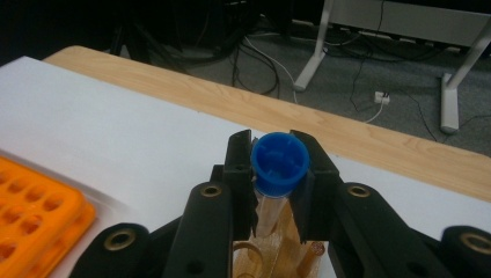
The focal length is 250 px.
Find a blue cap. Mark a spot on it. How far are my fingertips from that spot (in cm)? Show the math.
Where the fingertips would meet: pixel (265, 153), depth ≈ 11.2 cm
Blue cap: pixel (280, 159), depth ≈ 8.8 cm
Ahead = object depth - fingertip depth = 8.8 - 11.2 = -2.4 cm
Right of the fingertips ≈ 0.4 cm
Down from the fingertips ≈ 0.1 cm
Distance = sqrt(ahead^2 + right^2 + down^2) = sqrt((-2.4)^2 + 0.4^2 + 0.1^2) = 2.4 cm
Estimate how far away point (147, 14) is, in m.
1.39
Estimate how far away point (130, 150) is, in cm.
32.3
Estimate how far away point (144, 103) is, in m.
0.39
